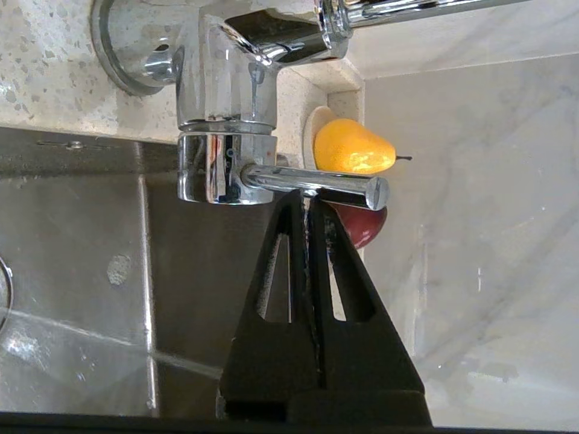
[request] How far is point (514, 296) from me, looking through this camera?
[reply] 49 cm
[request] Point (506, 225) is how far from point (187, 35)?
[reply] 44 cm
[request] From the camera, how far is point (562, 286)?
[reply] 46 cm
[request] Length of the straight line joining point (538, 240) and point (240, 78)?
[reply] 44 cm
